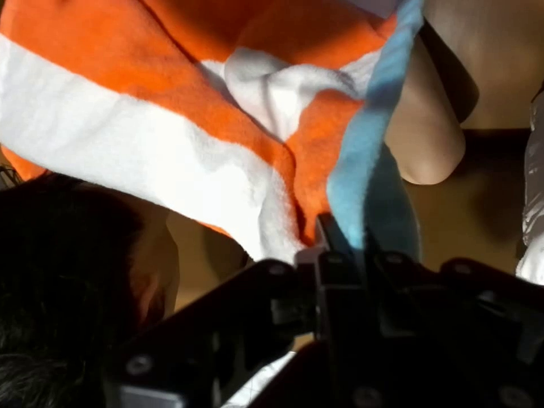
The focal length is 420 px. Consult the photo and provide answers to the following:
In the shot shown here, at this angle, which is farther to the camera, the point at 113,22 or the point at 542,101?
the point at 542,101

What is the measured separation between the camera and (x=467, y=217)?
2.437ft

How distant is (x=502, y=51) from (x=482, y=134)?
0.165m

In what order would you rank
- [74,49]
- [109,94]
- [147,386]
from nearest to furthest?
1. [147,386]
2. [109,94]
3. [74,49]

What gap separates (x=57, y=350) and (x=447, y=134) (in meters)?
0.661

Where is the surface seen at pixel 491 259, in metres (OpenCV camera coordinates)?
(0.365, 0.093, 0.695)

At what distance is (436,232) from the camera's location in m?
0.737

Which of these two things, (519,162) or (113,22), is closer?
(113,22)

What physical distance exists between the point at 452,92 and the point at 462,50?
0.081 meters

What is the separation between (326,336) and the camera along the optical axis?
89mm

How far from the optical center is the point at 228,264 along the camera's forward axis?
850 mm

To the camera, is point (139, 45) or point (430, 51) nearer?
point (139, 45)

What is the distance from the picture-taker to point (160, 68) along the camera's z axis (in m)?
0.316

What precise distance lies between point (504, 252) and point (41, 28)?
2.365 ft

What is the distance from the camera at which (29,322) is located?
10.97 inches

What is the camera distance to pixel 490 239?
28.08 inches

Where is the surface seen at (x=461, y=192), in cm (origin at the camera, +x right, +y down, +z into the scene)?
(35.1, -2.0, 77.5)

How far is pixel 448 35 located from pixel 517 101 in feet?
0.618

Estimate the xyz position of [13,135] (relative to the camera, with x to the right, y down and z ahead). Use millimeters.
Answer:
(-245, -65, 392)

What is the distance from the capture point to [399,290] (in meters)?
0.116

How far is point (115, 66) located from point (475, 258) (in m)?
0.629

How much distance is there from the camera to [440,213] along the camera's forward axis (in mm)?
756

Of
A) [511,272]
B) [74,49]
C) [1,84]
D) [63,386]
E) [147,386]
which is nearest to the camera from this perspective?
[147,386]
